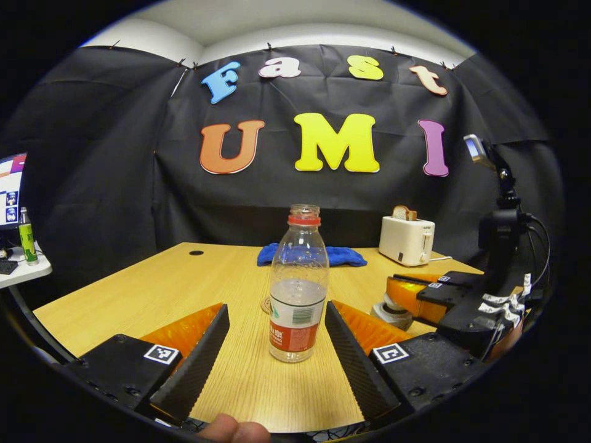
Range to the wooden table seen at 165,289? 0.329 m
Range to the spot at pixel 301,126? 0.713 m
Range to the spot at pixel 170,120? 0.718 m
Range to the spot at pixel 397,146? 0.686 m
